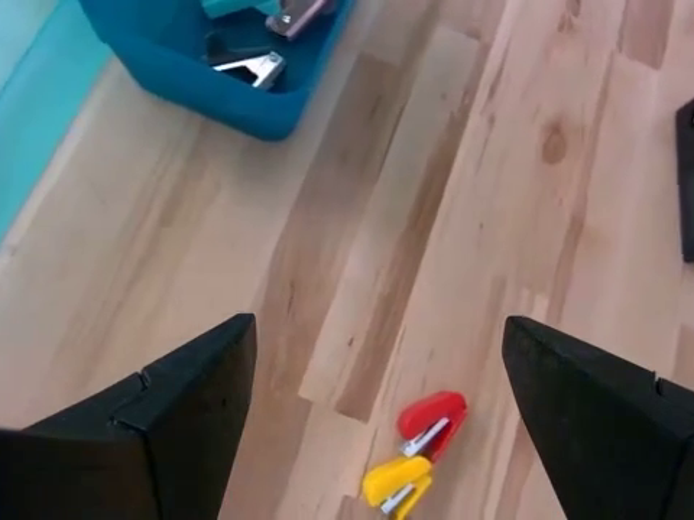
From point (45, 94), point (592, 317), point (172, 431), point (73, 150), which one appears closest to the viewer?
point (172, 431)

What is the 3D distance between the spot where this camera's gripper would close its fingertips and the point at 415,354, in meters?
0.183

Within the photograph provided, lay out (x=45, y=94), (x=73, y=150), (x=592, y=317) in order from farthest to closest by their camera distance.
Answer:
(x=592, y=317) → (x=73, y=150) → (x=45, y=94)

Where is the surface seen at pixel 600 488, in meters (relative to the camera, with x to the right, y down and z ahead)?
(0.041, 0.037, 0.075)

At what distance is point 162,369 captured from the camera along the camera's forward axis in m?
0.076

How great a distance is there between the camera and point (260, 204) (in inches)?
11.46

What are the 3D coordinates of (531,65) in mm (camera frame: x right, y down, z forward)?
(137, -145, 350)

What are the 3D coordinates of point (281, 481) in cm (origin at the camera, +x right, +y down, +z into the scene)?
(-3.6, 12.3, 25.6)

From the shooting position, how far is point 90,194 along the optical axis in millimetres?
276

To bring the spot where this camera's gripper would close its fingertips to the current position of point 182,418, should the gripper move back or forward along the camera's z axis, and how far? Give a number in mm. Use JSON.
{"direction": "back", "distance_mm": 41}

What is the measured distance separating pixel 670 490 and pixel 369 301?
0.751 feet

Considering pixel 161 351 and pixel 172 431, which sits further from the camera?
pixel 161 351

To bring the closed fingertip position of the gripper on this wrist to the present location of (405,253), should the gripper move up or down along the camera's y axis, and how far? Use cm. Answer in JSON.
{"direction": "up", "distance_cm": 2.4}

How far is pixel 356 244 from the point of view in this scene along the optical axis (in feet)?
0.969

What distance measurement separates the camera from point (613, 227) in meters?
0.329

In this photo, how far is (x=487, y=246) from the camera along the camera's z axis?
310mm

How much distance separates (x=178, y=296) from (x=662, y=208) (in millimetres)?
339

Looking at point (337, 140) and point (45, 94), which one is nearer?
point (45, 94)

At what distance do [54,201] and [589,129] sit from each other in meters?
0.363

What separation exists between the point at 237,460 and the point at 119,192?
17.1 centimetres

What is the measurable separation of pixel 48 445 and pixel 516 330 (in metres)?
0.088

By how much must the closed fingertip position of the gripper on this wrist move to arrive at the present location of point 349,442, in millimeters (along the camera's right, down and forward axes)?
(-7, 85, 157)

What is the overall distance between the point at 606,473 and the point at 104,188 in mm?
287

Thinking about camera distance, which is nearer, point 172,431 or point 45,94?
point 172,431

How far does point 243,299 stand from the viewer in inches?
10.87

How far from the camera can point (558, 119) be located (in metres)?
0.343

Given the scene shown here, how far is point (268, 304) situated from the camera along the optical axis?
0.278 meters
